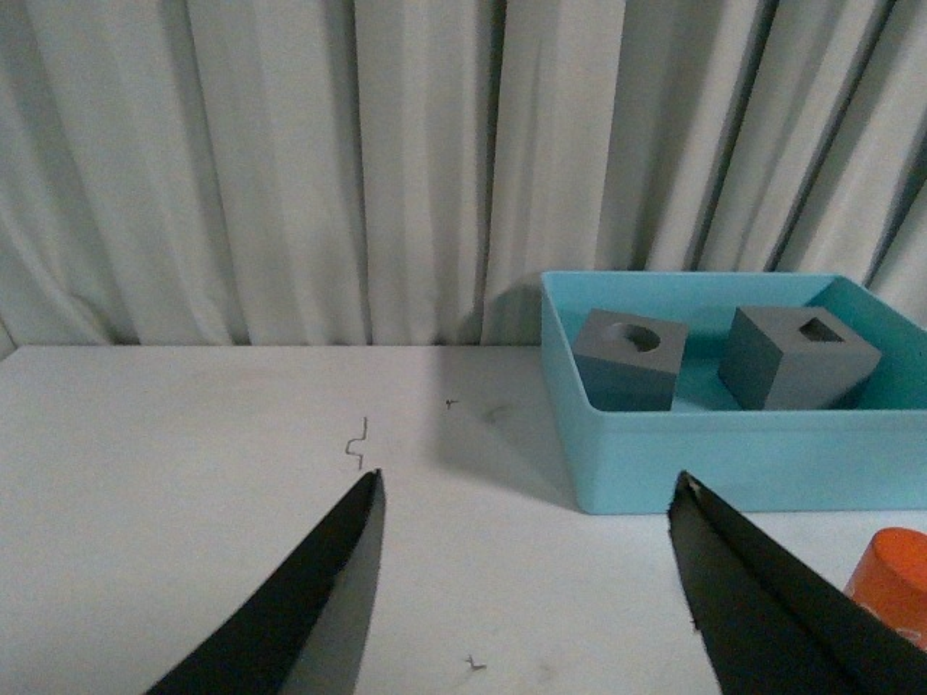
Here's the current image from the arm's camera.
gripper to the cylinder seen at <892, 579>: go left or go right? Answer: right
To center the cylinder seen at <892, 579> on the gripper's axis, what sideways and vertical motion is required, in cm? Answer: right: 21.3 centimetres, down: 17.8 centimetres
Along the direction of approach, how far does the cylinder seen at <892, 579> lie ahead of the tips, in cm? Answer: roughly 12.0 centimetres
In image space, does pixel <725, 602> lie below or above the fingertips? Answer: below
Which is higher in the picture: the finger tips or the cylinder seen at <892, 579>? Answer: the finger tips
